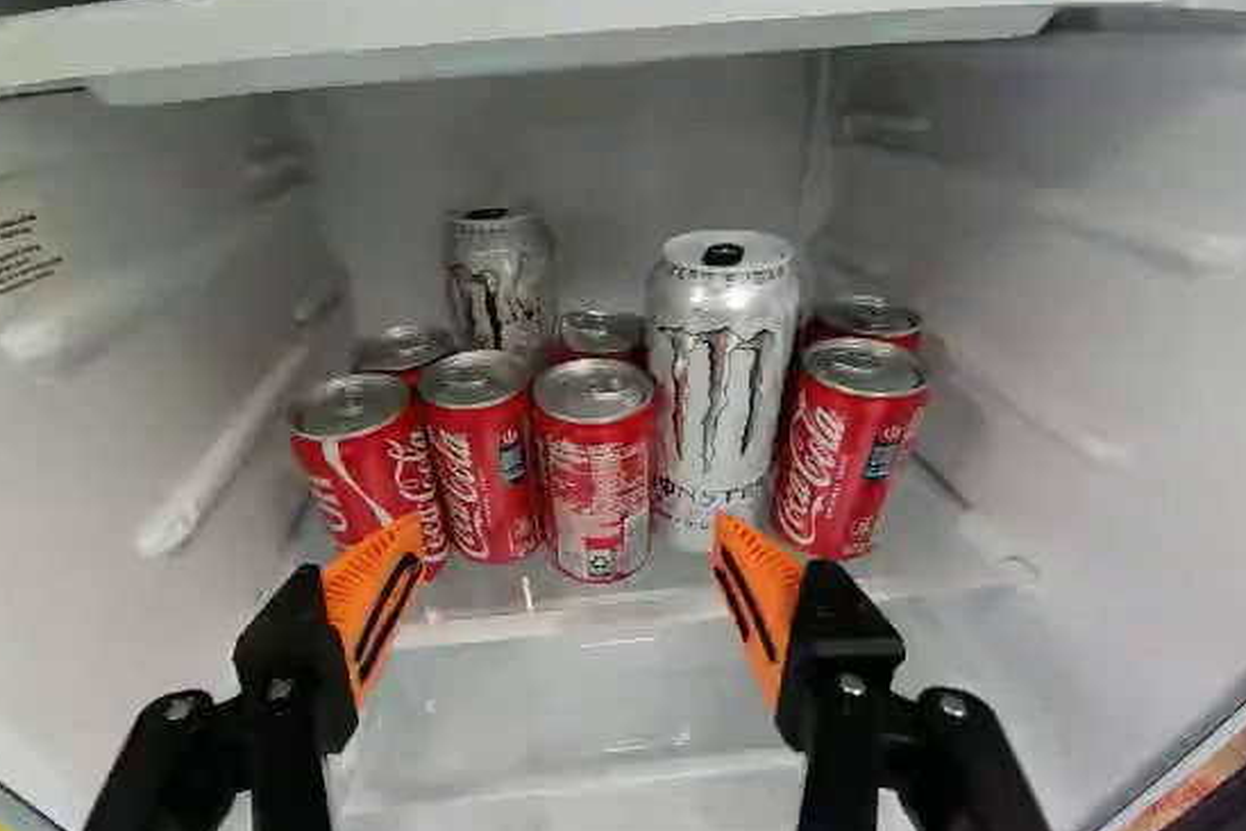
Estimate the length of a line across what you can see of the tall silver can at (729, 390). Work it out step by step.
Physical size ≈ 5.4 cm
Edges: (659, 390), (781, 390)
Apparent size = 781 − 659 = 122 px
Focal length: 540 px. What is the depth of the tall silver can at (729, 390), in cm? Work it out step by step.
Depth = focal length × physical size ÷ apparent size = 540 × 5.4 ÷ 122 = 23.9 cm
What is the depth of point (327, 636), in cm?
12.5
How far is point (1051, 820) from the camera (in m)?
0.264
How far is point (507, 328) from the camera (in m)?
0.321
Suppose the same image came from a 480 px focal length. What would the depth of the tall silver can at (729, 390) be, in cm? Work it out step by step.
Depth = focal length × physical size ÷ apparent size = 480 × 5.4 ÷ 122 = 21.2 cm
